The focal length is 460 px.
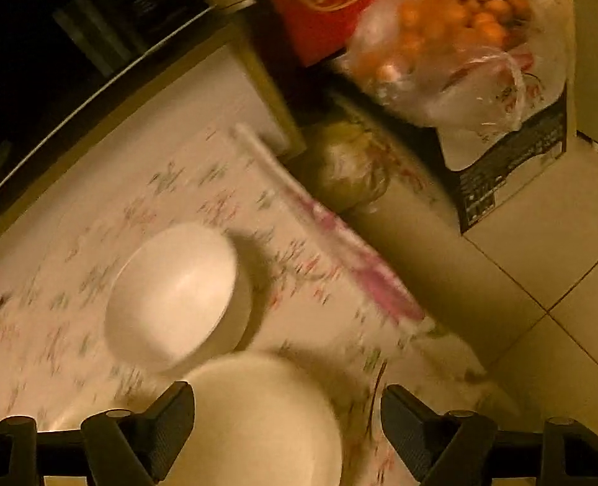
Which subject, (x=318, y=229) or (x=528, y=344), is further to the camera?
(x=528, y=344)

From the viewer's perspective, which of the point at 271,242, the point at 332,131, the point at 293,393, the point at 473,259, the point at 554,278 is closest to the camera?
the point at 293,393

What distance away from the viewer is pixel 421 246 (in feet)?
2.237

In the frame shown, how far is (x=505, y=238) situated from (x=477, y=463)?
2.034ft

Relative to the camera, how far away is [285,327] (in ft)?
0.992

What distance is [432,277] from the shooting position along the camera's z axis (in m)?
0.646

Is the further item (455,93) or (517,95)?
(455,93)

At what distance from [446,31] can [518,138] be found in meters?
0.190

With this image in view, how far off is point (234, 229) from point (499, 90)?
285 mm

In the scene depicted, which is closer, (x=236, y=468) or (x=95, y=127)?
(x=236, y=468)

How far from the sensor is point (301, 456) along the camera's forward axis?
24.5 cm

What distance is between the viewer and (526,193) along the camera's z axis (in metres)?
0.647

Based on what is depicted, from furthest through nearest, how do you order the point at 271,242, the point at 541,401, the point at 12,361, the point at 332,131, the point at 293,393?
the point at 332,131
the point at 541,401
the point at 12,361
the point at 271,242
the point at 293,393

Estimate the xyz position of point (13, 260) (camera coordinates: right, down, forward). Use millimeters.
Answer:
(-336, 14, 469)

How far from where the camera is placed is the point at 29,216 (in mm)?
453

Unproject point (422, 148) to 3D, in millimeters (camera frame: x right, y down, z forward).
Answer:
(157, -123, 567)

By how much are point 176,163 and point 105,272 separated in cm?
13.7

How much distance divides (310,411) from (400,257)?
1.552ft

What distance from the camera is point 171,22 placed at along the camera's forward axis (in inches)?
14.73

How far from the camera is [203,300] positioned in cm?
34.3

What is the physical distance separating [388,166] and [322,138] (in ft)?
0.381

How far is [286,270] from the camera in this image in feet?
1.075

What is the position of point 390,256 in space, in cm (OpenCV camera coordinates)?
(14.0, 2.0, 69.4)
